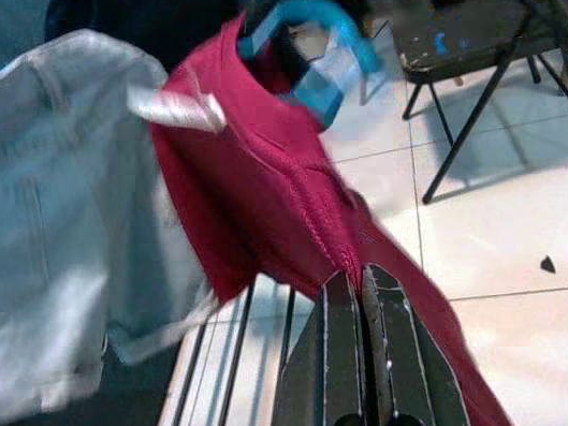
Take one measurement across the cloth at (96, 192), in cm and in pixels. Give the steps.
Actual span: about 33.7 cm
Opposite edges: (96, 33), (96, 390)
Span in pixels = 390 - 33 = 357 px
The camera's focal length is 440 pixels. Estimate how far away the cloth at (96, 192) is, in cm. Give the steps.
Depth = focal length * actual span / span in pixels = 440 * 33.7 / 357 = 41.5 cm
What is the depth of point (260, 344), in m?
1.080
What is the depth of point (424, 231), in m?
1.152
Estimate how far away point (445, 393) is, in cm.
7.0
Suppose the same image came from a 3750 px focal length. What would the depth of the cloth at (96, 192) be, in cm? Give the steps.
Depth = focal length * actual span / span in pixels = 3750 * 33.7 / 357 = 354.0 cm
